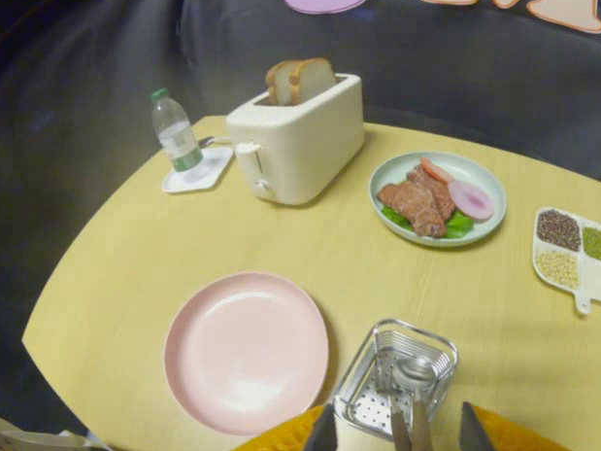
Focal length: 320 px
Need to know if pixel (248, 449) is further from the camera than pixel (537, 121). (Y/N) N
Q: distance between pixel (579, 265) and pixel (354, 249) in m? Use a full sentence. The Euclidean distance from pixel (579, 265) to pixel (354, 249) measures 0.306 m.
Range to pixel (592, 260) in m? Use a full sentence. Measured from the camera, pixel (592, 260) is 0.288 m away.
